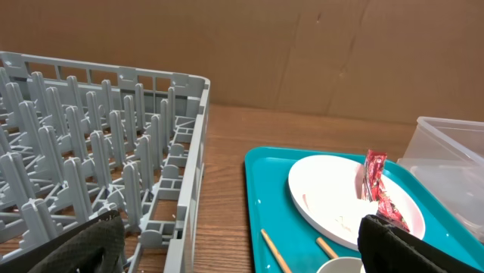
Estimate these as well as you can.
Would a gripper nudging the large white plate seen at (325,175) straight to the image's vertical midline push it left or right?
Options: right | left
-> left
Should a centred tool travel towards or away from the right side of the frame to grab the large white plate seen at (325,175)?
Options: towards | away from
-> towards
